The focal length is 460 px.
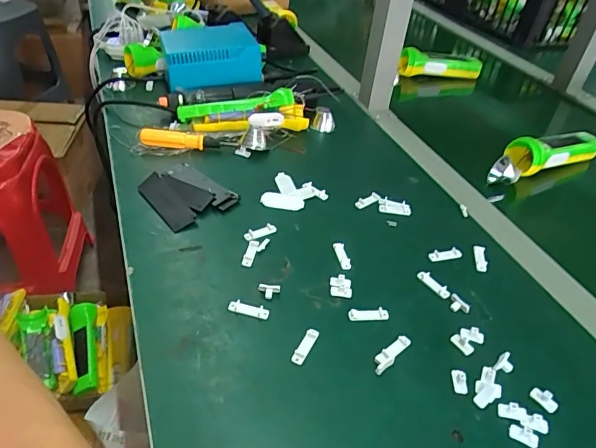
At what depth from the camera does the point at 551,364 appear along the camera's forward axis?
405mm

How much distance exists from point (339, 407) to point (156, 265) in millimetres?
225

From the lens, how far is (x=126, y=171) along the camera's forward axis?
1.887ft

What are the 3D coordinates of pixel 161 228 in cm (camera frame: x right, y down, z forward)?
(-15.0, 0.5, 49.9)

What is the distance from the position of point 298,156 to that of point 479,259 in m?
0.279

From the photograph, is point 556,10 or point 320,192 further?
point 556,10

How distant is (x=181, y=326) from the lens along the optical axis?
40.1 cm

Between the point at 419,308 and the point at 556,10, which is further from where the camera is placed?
the point at 556,10

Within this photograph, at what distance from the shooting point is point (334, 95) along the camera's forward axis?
72.4 cm

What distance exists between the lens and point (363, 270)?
1.573ft

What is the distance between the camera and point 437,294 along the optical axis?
456 millimetres

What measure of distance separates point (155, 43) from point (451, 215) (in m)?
0.573

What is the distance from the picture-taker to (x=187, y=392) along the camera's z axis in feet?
1.149

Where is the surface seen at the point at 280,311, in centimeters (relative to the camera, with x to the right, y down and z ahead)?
(-1.6, 8.1, 42.1)

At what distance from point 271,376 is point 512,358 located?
0.210 metres

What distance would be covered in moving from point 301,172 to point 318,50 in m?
0.516

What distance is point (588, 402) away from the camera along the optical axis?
37.9 cm

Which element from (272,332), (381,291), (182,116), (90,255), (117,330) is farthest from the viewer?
(90,255)

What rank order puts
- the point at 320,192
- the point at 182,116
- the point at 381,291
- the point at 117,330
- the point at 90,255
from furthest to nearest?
1. the point at 90,255
2. the point at 117,330
3. the point at 182,116
4. the point at 320,192
5. the point at 381,291

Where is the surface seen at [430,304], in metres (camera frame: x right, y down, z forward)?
(0.130, 0.079, 0.446)

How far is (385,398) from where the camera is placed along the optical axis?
14.34 inches

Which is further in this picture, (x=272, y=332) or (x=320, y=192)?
(x=320, y=192)

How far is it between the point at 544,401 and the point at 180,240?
1.207ft
